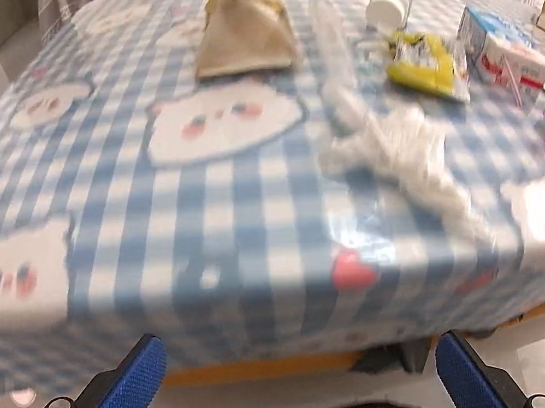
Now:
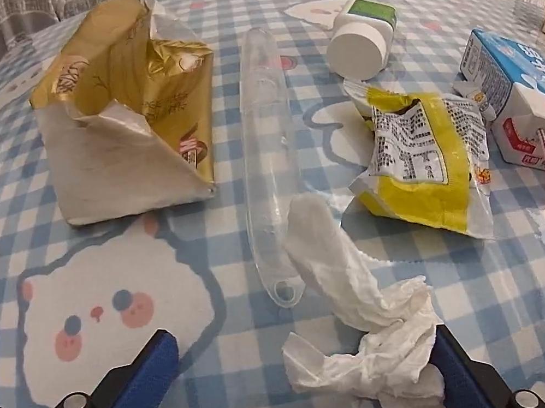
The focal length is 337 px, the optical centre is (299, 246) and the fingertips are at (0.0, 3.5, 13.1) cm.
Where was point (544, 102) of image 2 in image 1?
[507, 43]
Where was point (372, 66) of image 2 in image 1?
[395, 22]
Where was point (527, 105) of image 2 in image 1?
[494, 42]
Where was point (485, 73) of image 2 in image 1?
[472, 33]
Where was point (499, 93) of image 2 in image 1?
[479, 42]
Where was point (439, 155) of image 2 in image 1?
[434, 59]
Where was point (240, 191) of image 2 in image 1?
[315, 68]
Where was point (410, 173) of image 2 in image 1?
[416, 63]
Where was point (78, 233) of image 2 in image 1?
[201, 83]
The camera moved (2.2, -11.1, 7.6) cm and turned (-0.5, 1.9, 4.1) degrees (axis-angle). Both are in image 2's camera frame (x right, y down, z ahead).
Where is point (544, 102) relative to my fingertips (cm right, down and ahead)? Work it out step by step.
In image 1: (507, 43)
Lens distortion: too large to triangulate
Depth ≈ 14.4 cm
Right of the camera ≈ 14.3 cm
Down from the camera ≈ -8.4 cm
From the fingertips = (right, down, depth) - fingertips = (14.3, -8.4, 14.4) - (0.0, 3.5, 13.1) = (14.3, -11.9, 1.3) cm
Would the fingertips close on that exact spot? no
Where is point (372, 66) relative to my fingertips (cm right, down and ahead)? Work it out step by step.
In image 1: (395, 22)
Lens distortion: too large to triangulate
Depth ≈ 18.8 cm
Right of the camera ≈ 4.6 cm
Down from the camera ≈ -11.4 cm
From the fingertips = (right, down, depth) - fingertips = (4.6, -11.4, 18.8) - (0.0, 3.5, 13.1) = (4.6, -14.9, 5.7) cm
Would the fingertips close on that exact spot? no
